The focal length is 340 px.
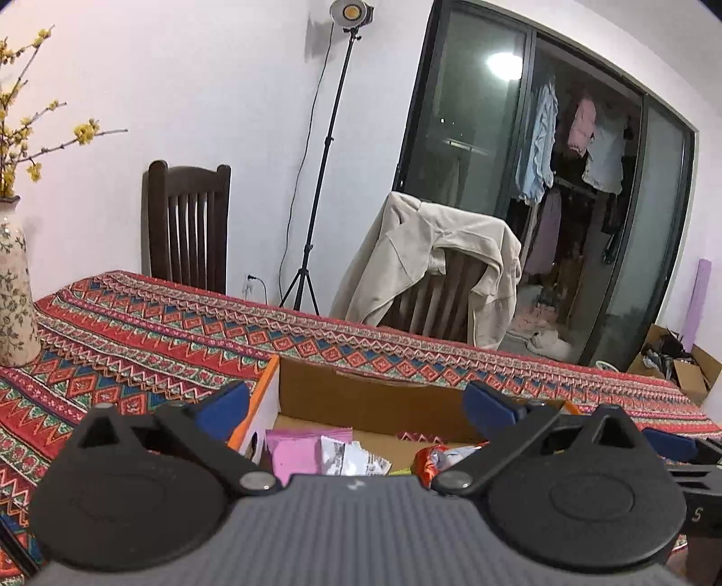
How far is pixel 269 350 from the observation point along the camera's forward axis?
0.448 m

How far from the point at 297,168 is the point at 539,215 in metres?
2.414

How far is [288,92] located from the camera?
1.260m

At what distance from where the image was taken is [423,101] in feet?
5.360

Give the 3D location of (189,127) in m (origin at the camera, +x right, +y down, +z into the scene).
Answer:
(-0.434, -0.448, 0.715)

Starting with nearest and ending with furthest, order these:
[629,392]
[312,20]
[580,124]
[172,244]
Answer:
[629,392] < [172,244] < [312,20] < [580,124]

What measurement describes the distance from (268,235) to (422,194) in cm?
93.2

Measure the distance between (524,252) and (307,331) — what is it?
9.593 ft

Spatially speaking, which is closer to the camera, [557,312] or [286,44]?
[286,44]

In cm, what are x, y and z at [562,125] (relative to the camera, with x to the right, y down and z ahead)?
(168.3, -143.0, 210.6)

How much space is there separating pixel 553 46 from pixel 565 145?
0.880 m

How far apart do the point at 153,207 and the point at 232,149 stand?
45.5 centimetres

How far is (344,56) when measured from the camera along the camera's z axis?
140.2cm

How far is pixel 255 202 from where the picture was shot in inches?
50.42

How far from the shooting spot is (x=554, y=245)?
304.6 cm

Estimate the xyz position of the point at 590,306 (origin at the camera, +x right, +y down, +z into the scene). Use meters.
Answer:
(2.341, 0.065, 2.807)

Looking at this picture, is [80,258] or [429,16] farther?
[429,16]

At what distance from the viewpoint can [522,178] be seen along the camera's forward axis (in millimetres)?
2199

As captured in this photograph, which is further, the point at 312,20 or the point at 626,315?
the point at 626,315

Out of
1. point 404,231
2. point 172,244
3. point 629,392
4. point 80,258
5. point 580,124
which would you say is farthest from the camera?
point 580,124

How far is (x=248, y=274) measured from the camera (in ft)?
4.634

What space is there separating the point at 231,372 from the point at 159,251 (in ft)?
1.562

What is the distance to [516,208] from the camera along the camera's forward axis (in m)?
2.828
